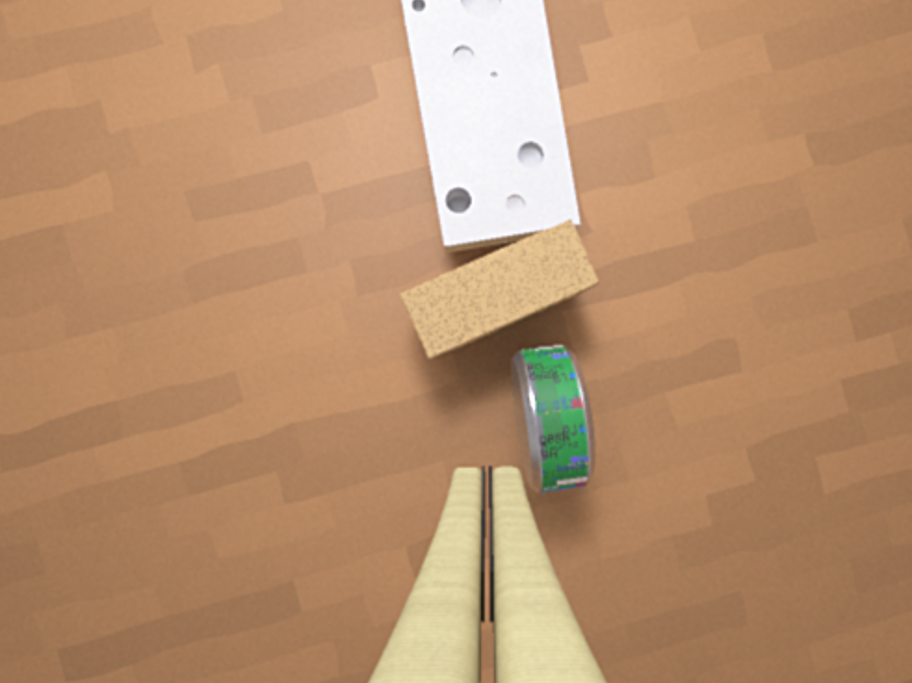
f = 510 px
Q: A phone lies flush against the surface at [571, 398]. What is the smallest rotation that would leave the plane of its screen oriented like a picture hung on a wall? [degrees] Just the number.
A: 69
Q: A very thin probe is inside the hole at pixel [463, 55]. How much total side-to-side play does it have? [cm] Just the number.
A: 1.4
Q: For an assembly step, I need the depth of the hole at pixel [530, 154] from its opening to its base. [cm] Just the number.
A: 0.9
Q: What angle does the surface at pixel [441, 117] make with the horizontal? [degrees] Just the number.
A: 0
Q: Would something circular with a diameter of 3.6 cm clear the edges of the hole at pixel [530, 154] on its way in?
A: No.
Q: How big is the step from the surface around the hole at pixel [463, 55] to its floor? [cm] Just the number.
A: 0.5
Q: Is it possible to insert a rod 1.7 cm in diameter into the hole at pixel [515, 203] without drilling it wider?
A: No.
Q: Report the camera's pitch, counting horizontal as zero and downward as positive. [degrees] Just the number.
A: 88
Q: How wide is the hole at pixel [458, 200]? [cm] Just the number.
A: 1.7
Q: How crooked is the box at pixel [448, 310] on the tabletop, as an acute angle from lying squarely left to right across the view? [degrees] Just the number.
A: 24
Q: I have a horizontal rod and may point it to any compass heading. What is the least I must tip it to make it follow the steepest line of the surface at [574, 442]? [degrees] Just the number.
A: 12
